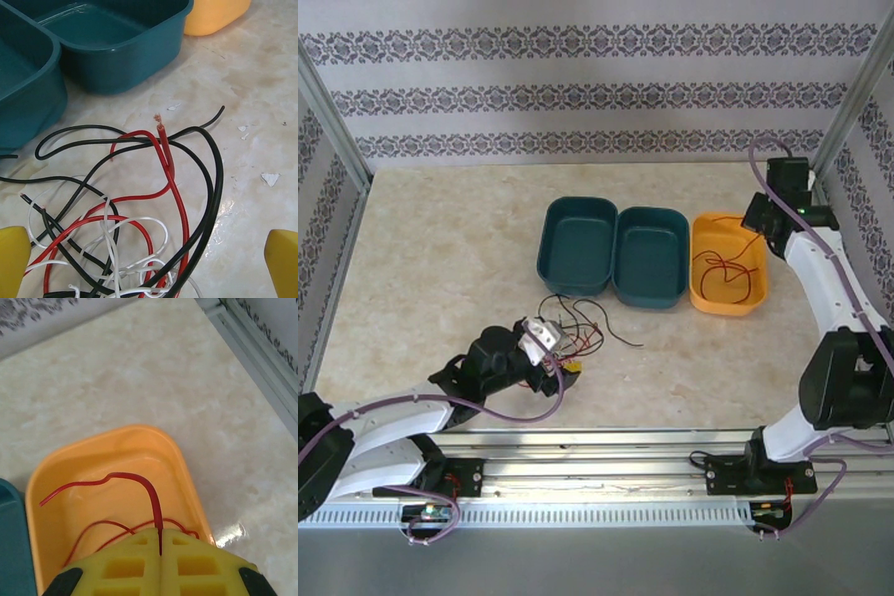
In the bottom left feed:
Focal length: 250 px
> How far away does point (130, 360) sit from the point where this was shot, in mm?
365 mm from the camera.
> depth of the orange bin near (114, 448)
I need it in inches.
It's about 11.2 in away.
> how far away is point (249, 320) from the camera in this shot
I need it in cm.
40.3 cm or so.
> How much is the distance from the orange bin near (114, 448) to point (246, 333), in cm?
Approximately 29.1 cm.
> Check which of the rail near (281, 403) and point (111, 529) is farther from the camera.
My answer is the rail near (281, 403).
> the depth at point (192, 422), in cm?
Close to 32.1 cm.
